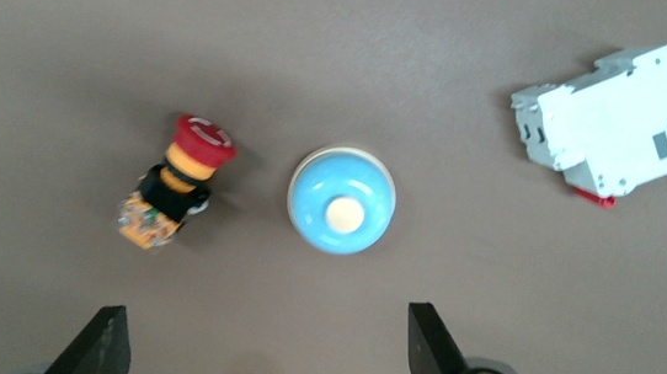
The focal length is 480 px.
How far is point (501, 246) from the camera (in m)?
0.297
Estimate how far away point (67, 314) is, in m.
0.310
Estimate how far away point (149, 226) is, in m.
0.273
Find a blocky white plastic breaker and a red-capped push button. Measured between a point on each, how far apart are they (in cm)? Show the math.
Blocky white plastic breaker: pixel (607, 124), depth ≈ 25.1 cm
Red-capped push button: pixel (176, 181), depth ≈ 26.9 cm
Offset across the image ≈ 23.5 cm
Depth offset = 26.9 − 25.1 = 1.8 cm
Total distance = √(offset across the image² + depth offset²) = √(23.5² + 1.8²) = 23.6 cm
